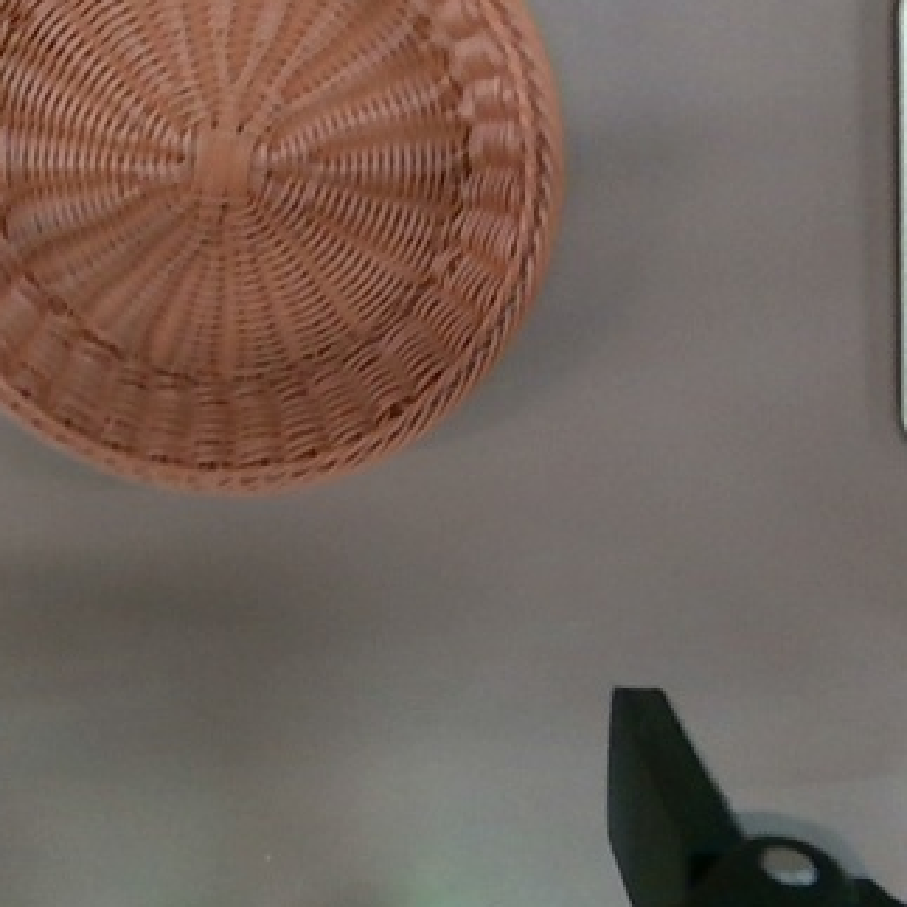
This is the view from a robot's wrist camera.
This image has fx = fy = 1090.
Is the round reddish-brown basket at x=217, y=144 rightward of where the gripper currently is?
Nope.
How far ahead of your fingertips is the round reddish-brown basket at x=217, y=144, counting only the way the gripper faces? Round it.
0.35 m.
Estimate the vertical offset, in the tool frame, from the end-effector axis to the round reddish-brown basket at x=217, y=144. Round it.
Up 0.09 m.
